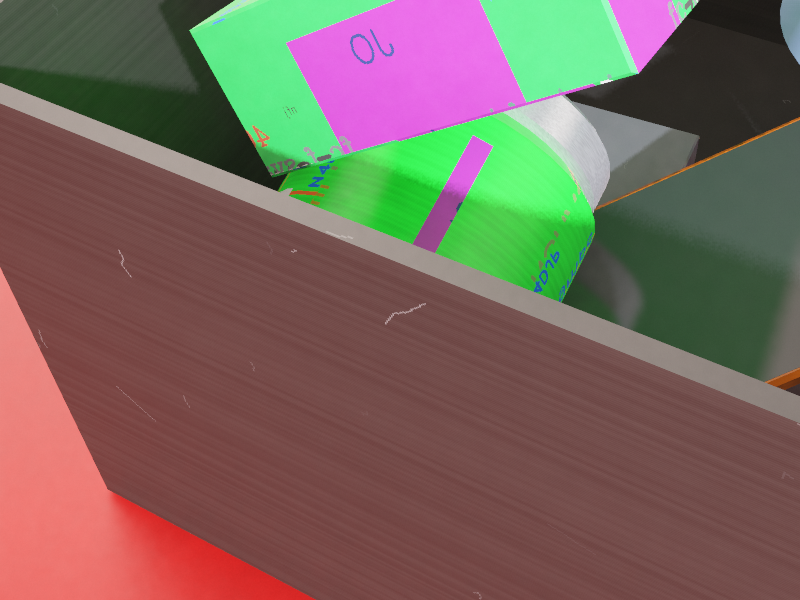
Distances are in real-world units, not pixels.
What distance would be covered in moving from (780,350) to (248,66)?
0.173 meters

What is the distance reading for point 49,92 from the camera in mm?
271

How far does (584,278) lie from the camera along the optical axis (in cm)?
35.7

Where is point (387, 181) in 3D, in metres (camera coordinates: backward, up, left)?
(-0.290, 0.029, 0.003)

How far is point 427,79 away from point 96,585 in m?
0.201

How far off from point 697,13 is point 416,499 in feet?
1.013

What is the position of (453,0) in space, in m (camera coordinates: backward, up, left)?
(-0.212, 0.054, -0.010)

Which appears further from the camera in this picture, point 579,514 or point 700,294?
point 700,294

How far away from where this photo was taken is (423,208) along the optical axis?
0.941 feet

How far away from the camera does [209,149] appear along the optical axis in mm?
340

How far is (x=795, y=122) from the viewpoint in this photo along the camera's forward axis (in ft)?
1.184

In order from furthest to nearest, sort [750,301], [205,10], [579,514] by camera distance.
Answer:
[750,301]
[205,10]
[579,514]

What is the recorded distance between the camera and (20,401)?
1.288 feet

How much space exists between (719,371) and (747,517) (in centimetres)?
3.3

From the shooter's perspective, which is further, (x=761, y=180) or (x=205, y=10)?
(x=761, y=180)

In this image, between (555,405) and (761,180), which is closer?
(555,405)

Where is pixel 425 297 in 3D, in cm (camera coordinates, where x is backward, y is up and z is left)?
(-20.0, 0.0, -0.4)

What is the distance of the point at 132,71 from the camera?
29.5 centimetres

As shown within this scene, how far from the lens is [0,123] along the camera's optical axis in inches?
9.17

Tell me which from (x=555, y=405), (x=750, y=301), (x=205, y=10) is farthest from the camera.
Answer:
(x=750, y=301)

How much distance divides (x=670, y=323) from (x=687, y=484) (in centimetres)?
14.8

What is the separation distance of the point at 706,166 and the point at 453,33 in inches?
6.66

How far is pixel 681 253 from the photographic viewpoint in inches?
13.85
